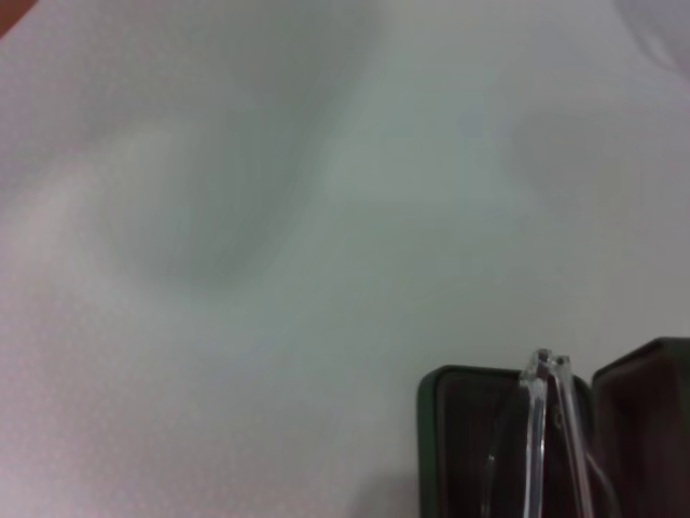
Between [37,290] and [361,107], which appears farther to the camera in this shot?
[361,107]

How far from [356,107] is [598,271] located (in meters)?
0.128

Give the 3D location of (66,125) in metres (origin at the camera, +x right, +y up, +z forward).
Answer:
(-0.105, 0.049, 0.242)

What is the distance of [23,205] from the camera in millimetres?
228

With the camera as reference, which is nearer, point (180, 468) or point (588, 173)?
point (180, 468)

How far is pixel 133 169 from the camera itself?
24.4cm

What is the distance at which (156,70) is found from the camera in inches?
10.20

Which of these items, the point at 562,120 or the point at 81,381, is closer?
the point at 81,381

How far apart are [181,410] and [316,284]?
0.067m

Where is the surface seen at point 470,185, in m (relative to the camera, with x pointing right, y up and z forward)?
(0.051, 0.033, 0.284)

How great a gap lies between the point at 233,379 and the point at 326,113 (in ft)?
0.386

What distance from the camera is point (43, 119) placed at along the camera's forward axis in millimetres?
240

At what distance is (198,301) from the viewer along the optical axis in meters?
0.235

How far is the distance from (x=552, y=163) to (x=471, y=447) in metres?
0.141

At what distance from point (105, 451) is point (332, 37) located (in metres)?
0.191

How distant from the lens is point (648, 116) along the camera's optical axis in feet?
1.074

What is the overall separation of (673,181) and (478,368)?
0.153m

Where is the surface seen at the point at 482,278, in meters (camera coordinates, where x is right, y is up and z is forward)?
(0.054, -0.008, 0.270)

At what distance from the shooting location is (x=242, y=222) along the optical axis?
249mm

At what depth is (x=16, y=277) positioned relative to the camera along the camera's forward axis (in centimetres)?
22.0

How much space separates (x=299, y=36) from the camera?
0.284 m
